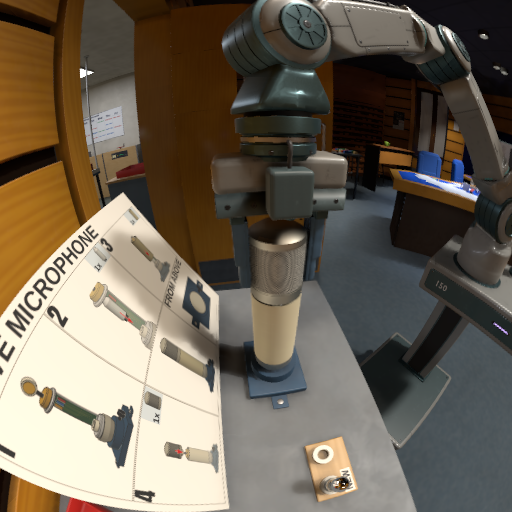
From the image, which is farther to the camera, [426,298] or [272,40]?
[426,298]

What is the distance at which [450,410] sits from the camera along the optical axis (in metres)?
0.74

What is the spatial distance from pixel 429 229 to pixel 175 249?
2.50m

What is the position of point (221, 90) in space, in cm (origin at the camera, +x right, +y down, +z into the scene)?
(-20.3, -97.2, 108.2)

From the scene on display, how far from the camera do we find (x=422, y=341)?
74.5cm

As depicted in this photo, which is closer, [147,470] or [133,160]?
[147,470]

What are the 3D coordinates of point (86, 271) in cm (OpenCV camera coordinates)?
(-19.5, 1.8, 21.1)

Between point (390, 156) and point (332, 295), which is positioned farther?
point (390, 156)

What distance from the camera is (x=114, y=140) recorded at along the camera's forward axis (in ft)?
13.48

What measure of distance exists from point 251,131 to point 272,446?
1.194ft

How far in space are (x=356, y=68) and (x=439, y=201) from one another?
449.8cm

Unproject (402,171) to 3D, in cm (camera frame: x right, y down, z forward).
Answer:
(179.9, -103.8, 226.3)

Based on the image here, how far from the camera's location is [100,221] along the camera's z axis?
0.27m

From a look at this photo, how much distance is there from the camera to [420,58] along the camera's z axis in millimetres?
177

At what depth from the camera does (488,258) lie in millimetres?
324

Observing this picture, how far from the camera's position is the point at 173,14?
735 millimetres

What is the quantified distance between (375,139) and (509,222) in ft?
19.48

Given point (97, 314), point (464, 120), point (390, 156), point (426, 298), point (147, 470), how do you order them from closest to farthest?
point (147, 470), point (97, 314), point (464, 120), point (426, 298), point (390, 156)

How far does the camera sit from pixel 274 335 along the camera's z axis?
0.851ft

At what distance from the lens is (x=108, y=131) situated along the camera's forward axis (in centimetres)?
395.2

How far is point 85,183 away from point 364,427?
2.243 ft

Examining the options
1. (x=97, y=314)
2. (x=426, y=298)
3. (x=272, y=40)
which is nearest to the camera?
(x=272, y=40)

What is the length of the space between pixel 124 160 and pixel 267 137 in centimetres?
535.7
